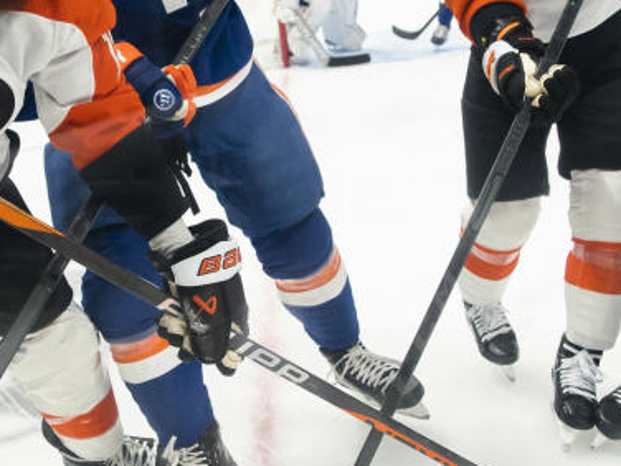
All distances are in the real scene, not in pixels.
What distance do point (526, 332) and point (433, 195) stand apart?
1.11 meters

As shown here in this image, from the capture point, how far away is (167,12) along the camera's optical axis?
208 centimetres

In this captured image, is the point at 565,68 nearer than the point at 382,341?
Yes

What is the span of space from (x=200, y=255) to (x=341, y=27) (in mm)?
4661

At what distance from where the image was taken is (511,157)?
201 centimetres

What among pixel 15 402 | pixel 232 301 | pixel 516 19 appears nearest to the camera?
pixel 232 301

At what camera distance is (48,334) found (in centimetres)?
182

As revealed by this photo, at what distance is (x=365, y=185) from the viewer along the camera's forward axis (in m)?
3.88

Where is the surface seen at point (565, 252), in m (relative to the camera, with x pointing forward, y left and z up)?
(3.17, -0.75, -0.06)

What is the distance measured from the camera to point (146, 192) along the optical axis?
171 cm

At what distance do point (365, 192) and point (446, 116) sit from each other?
1.12 m

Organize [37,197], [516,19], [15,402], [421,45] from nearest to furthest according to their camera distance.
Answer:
[516,19] → [15,402] → [37,197] → [421,45]

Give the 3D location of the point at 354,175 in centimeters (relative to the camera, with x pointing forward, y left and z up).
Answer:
(400, -16, 21)

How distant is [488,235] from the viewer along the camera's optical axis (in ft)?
7.83

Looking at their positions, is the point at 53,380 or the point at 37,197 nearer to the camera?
the point at 53,380

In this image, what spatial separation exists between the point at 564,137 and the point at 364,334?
2.66 feet

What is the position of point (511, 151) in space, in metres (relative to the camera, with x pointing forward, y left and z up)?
(2.01, -0.37, 0.15)

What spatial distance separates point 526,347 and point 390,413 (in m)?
0.82

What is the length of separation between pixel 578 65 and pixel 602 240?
36cm

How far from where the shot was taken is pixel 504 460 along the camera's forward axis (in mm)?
2135

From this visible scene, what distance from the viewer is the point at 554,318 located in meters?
2.76

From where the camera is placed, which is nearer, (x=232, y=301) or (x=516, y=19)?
(x=232, y=301)

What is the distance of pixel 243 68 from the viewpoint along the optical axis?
7.00ft
